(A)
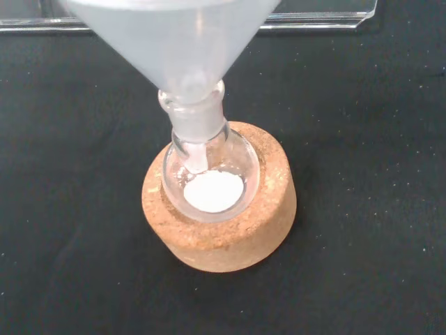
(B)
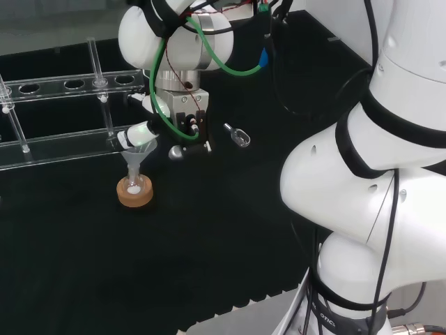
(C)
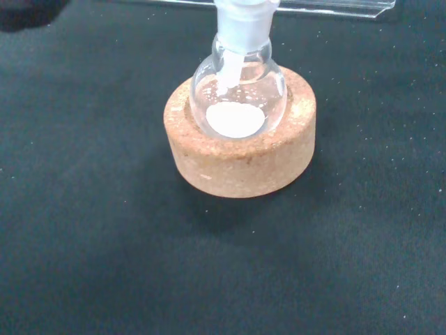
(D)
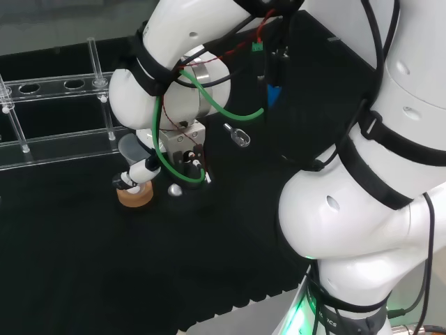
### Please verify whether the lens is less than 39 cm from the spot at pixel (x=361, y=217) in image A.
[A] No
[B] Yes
B

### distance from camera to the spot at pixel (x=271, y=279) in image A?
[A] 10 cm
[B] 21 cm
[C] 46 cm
B

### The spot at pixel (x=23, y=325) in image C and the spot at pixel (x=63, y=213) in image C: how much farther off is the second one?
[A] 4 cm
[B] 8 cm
A

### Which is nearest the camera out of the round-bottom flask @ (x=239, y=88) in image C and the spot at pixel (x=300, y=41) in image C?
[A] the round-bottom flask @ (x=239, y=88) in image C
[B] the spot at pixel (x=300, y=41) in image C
A

